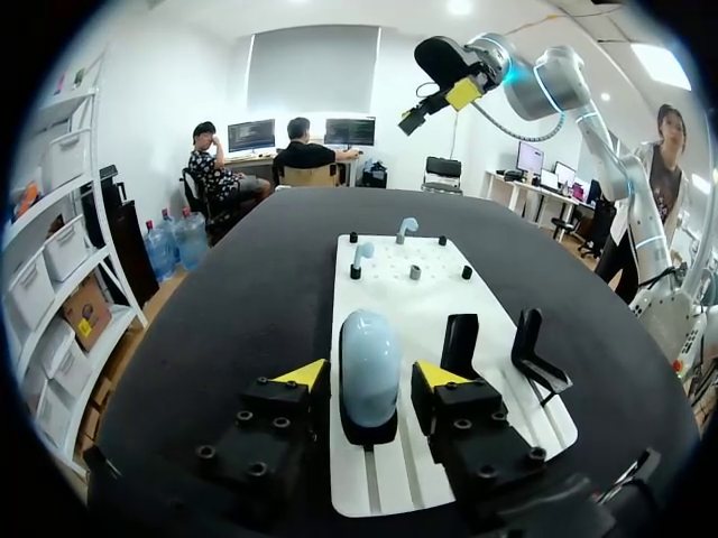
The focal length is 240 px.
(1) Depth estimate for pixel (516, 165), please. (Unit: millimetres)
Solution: Approximately 2075 millimetres.
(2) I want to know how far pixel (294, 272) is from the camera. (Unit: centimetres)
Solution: It's about 25.0 centimetres away.
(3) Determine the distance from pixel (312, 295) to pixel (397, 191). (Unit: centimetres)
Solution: roughly 49.0 centimetres
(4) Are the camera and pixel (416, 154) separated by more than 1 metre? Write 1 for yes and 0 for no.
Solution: 1
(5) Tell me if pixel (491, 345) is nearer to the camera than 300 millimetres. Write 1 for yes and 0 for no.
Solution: 1
